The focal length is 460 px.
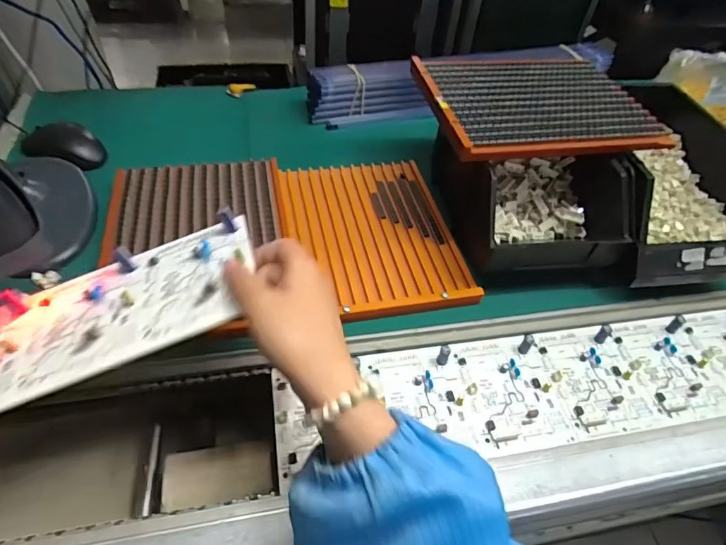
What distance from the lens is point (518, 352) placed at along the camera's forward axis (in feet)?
1.476

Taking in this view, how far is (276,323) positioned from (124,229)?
287 millimetres

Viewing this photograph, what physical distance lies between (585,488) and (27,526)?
1.654ft

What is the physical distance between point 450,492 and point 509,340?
0.241m

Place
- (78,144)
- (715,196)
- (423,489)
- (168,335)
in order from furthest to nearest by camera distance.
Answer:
(78,144)
(715,196)
(168,335)
(423,489)

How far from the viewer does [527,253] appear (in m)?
0.450

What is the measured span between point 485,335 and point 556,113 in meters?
0.252

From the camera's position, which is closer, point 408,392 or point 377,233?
point 408,392

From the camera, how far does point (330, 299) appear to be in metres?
0.304

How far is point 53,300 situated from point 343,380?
0.250m

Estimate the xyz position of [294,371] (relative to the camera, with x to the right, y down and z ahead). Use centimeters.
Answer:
(-3.9, 5.7, 26.4)

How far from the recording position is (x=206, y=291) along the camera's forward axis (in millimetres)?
320

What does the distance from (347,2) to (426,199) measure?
72.8 centimetres

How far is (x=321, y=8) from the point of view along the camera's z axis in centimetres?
103.3

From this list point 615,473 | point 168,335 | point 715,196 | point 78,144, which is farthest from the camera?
point 78,144

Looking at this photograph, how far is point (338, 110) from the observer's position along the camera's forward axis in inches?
26.65

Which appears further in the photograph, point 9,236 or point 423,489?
point 9,236

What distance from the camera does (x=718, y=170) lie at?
523mm

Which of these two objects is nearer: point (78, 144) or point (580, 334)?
point (580, 334)

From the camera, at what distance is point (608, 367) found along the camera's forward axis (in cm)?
44.6

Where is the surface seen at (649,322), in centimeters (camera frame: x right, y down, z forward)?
(30.6, 5.4, 48.8)

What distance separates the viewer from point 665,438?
0.397 metres

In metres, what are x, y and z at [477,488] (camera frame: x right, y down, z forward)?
(0.065, 0.122, 0.260)
